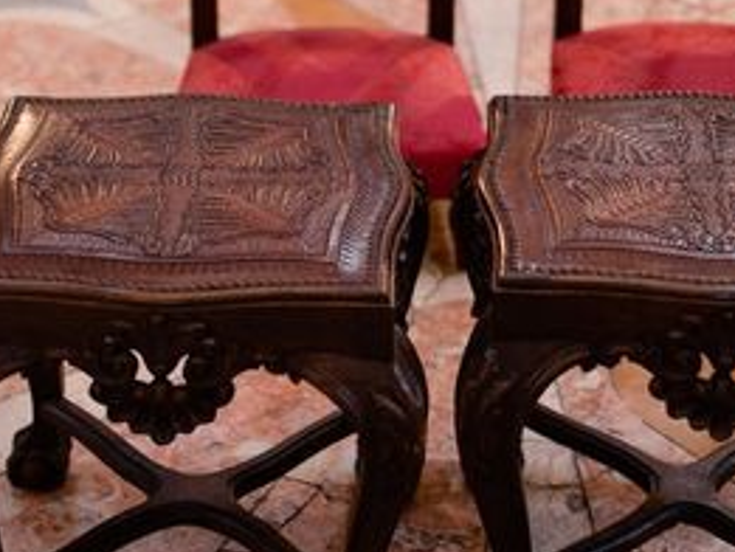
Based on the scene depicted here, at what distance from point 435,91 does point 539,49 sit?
1.06 m

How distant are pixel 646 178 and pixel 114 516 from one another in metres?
0.69

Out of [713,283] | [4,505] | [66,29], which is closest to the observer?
[713,283]

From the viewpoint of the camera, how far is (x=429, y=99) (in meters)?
2.66

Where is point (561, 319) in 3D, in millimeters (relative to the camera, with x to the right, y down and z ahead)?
(182, 41, 2086)

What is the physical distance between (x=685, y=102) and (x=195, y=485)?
0.68 meters

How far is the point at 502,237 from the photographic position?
2.14 m

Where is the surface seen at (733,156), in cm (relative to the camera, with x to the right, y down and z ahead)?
(38, -12, 228)

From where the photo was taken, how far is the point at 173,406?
2.12 meters

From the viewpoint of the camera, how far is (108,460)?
2.51 meters

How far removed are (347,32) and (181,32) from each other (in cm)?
104

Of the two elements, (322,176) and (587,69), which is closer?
(322,176)

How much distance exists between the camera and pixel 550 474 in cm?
268

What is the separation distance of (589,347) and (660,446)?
66cm

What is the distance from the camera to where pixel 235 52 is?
2.76 m

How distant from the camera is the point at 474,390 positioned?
2108mm

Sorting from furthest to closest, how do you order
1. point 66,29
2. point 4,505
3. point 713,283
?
point 66,29 > point 4,505 > point 713,283

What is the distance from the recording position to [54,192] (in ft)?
7.30

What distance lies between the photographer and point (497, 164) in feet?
7.51

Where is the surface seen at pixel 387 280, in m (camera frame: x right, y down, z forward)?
(0.02, 0.00, 2.10)

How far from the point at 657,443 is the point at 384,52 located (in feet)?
1.94

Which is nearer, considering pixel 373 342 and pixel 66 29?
pixel 373 342

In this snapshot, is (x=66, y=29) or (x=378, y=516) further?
(x=66, y=29)
